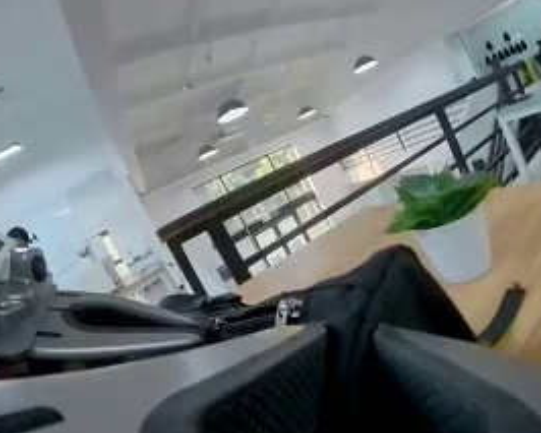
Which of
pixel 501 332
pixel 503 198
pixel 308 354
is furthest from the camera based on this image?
pixel 503 198

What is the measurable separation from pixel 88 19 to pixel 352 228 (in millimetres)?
1635

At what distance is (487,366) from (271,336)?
0.066 m

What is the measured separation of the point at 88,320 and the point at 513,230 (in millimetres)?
534

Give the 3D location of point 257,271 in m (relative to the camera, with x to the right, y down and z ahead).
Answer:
(-0.050, 0.198, 1.129)

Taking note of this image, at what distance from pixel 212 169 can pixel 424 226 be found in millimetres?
6496

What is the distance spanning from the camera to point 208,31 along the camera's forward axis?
4.441m

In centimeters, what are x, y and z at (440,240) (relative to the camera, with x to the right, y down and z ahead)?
(21.2, 3.6, 35.0)

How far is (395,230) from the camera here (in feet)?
1.197

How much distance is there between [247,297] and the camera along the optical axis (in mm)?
825

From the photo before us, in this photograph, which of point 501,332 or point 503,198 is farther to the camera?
point 503,198

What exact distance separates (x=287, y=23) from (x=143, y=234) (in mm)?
4435

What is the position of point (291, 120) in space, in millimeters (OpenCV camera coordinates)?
(420, -2079, 6515)

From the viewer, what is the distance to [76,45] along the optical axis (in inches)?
59.05

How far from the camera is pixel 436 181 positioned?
0.381 meters

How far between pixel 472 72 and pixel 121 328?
21.845 ft

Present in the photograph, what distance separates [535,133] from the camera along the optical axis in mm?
2171

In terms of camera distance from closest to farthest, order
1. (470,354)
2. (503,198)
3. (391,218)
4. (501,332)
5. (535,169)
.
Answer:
(470,354)
(501,332)
(503,198)
(391,218)
(535,169)

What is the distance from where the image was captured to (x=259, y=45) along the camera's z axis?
207.87 inches

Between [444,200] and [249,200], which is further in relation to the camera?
[249,200]

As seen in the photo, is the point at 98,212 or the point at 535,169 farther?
the point at 98,212

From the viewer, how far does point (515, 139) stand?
1.491m

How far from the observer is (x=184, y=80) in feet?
17.302
